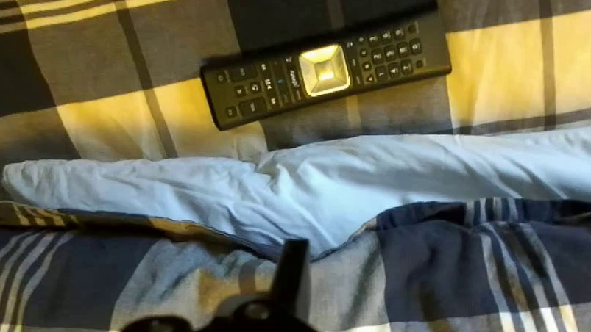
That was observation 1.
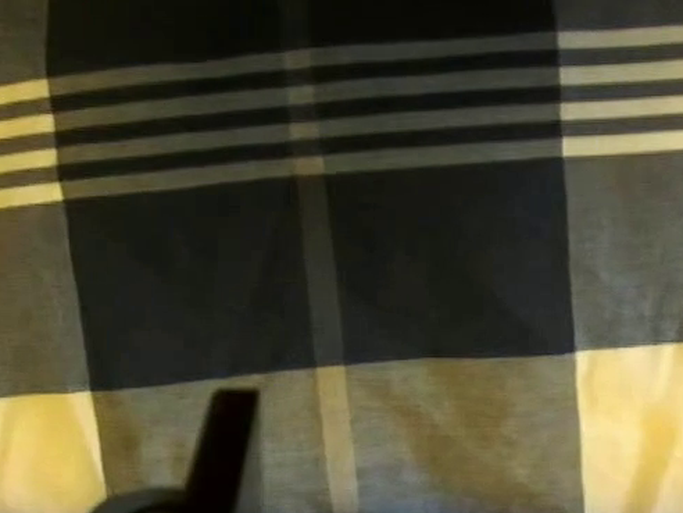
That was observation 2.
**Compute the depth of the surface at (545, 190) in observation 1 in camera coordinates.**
The surface at (545, 190) in observation 1 sits about 15.0 inches away.

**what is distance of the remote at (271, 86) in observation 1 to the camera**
The camera is 16.5 inches from the remote at (271, 86) in observation 1.

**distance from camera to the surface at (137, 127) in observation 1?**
The surface at (137, 127) in observation 1 sits about 17.9 inches away.

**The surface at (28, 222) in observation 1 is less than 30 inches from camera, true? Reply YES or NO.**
YES

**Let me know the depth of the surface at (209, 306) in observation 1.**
The depth is 11.4 inches.

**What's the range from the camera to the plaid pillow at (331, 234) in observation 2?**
Close to 12.5 inches.

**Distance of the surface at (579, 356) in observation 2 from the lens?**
That's 12.5 inches.

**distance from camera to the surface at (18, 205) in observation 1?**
Approximately 14.7 inches.

